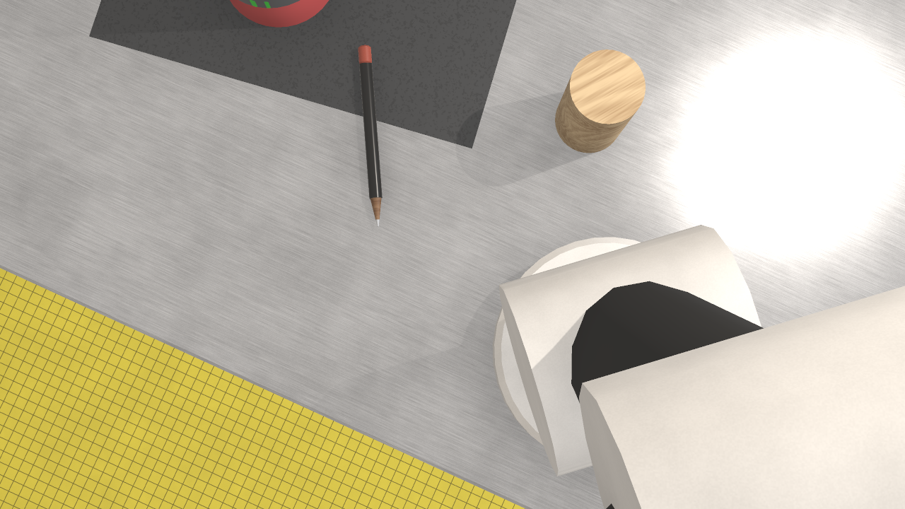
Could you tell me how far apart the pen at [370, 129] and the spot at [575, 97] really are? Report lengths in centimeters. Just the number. 14.5
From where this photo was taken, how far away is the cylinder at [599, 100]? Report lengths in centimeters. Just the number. 64.6
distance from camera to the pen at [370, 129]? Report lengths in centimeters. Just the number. 72.5
